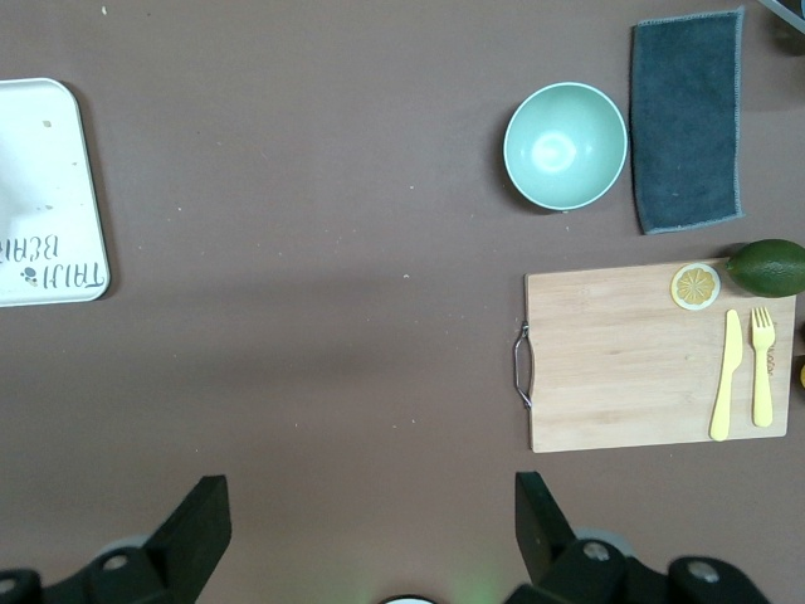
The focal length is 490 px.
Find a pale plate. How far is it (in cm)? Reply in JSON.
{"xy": [52, 239], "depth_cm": 60.4}
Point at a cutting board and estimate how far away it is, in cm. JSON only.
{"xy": [624, 361], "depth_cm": 61.6}
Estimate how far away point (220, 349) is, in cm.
63.1
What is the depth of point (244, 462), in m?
0.661
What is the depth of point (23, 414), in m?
0.654
